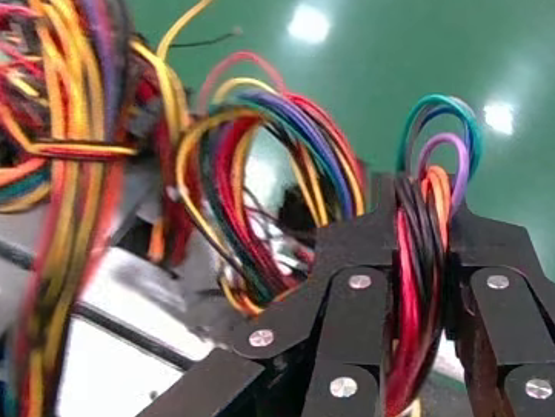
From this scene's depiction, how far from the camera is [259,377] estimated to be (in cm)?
9.4

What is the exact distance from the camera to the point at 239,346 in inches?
3.96

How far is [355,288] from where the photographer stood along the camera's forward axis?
0.365 ft

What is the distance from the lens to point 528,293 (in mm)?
106

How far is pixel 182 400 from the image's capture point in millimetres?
90

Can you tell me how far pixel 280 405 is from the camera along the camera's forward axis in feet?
0.33

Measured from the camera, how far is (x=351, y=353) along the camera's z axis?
0.10 meters

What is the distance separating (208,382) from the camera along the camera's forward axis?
9.3 centimetres
